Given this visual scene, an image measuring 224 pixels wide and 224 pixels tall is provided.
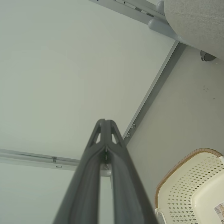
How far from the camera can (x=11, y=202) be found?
726mm

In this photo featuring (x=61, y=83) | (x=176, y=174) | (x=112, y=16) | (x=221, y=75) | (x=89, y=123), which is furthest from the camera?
(x=89, y=123)

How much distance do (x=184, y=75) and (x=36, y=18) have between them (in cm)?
68.9

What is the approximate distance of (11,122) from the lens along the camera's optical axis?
843 mm

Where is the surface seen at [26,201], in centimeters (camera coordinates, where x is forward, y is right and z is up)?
(75.3, -44.7, -46.9)

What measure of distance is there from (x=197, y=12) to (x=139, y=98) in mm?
618

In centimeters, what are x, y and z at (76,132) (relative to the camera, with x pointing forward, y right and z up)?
(95.7, -22.5, -13.0)

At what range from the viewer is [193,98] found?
0.656m

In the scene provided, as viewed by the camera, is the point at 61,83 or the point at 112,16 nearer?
the point at 112,16

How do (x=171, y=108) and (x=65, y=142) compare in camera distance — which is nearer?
(x=171, y=108)

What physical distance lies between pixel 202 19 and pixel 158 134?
0.623 m

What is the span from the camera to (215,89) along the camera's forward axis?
57.4cm

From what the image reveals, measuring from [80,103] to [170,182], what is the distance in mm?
569

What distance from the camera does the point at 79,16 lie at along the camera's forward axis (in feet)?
2.006

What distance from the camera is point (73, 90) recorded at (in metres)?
0.792

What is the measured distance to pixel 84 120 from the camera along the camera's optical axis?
91.5 centimetres

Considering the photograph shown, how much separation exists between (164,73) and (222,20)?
0.654 meters

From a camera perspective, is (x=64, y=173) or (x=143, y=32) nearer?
(x=143, y=32)

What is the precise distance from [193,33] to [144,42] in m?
0.427

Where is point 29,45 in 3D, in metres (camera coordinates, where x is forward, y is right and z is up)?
(0.634, -0.362, 0.294)

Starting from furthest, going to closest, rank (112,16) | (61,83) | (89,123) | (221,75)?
(89,123) → (61,83) → (112,16) → (221,75)

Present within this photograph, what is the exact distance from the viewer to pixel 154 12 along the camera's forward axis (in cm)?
64.0

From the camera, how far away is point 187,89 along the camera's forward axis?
27.64 inches
